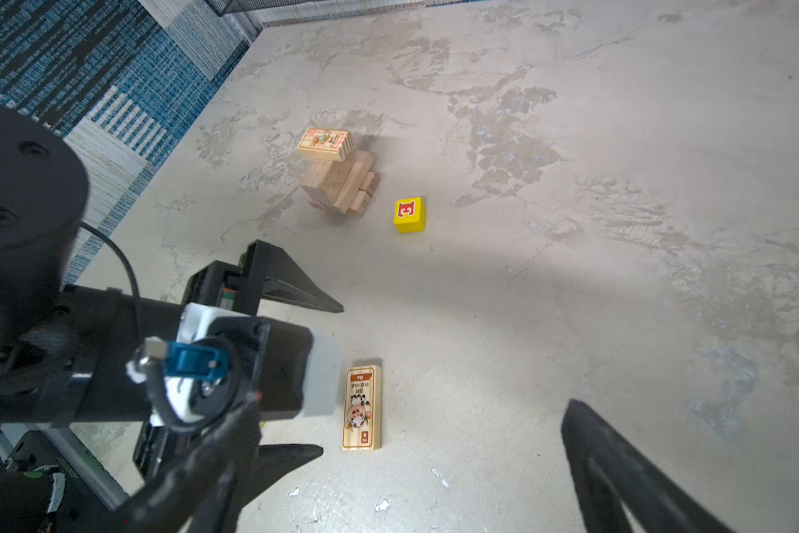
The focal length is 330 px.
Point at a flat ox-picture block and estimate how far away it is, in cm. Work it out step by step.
Location: (362, 409)
Edge pixels: (344, 407), (380, 407)
Size in pixels = 380 - 344 = 36 px
Physical size ~ 3.2 cm
Depth = focal length * physical size / size in pixels = 330 * 3.2 / 36 = 29.3 cm
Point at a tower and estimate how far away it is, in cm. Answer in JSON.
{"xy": [341, 180], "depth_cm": 37.0}
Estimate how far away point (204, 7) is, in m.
0.679
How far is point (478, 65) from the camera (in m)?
0.434
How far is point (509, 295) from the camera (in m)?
0.289
